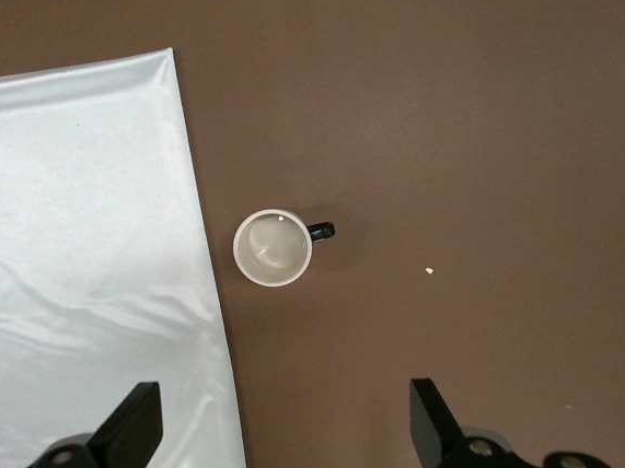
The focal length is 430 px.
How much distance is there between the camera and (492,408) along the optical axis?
2.051ft

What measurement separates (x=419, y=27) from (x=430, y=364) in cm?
47.2

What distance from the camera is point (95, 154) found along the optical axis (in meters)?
0.585

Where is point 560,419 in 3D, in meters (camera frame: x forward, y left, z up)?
(0.626, -0.371, -0.277)

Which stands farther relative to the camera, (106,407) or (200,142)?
(106,407)

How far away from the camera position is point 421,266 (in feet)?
1.972

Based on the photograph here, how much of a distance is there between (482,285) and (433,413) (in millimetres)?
524

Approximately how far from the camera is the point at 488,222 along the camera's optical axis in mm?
592

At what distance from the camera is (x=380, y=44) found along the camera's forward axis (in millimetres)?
565

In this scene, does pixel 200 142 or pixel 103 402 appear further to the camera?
pixel 103 402

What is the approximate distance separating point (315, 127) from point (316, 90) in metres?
0.050

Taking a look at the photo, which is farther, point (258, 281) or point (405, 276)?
point (405, 276)

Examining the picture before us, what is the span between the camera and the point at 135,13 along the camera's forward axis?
564 millimetres

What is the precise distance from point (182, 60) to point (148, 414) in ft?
1.760

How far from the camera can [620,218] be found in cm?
58.9

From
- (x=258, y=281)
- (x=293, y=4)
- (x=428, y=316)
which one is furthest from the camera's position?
(x=428, y=316)

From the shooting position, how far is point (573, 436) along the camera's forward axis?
62.9 centimetres

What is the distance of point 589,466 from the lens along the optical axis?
9.3 cm

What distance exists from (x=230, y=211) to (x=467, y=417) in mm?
463

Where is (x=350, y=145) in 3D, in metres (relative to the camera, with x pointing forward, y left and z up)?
(0.582, -0.053, 0.121)

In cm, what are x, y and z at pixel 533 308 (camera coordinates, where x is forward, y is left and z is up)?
(60.6, -31.9, -10.8)

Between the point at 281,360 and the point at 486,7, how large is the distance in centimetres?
56.5

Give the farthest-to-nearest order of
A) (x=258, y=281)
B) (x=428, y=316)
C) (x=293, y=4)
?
(x=428, y=316) → (x=293, y=4) → (x=258, y=281)
